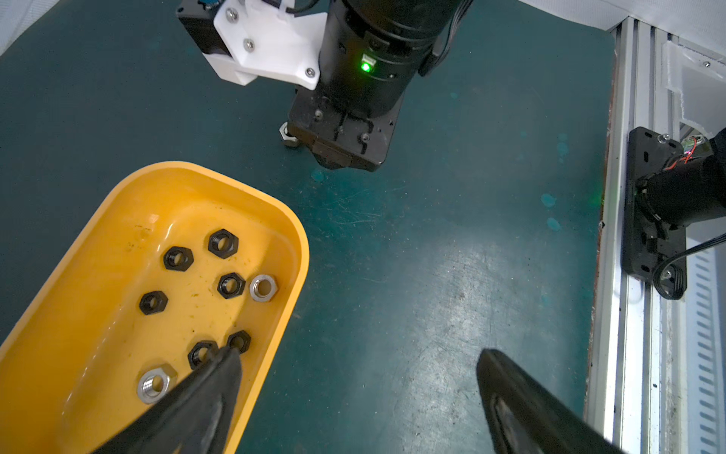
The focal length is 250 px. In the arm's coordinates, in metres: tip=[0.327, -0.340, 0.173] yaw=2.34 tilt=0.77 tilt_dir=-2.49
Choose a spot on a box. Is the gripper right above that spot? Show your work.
Box: pixel (302, 252)
Where the gripper would land: (341, 325)
Error right in the image ≈ -0.034 m
Error up in the image ≈ 0.055 m
Image right, in the arm's axes = (cos(yaw), sin(yaw)) = (cos(2.34), sin(2.34)) = (-0.696, 0.718)
Image up, in the arm's axes = (-sin(yaw), cos(yaw)) = (-0.718, -0.696)
Move = error right × image right + error up × image up = -0.034 × (-0.696, 0.718) + 0.055 × (-0.718, -0.696) = (-0.016, -0.063) m
New position = tip + move = (0.327, -0.340) + (-0.016, -0.063) = (0.311, -0.403) m
Length of the move = √((-0.016)² + (-0.063)²) = 0.065 m
Lined up (within 0.02 m)? 0.065 ≥ 0.02, so no
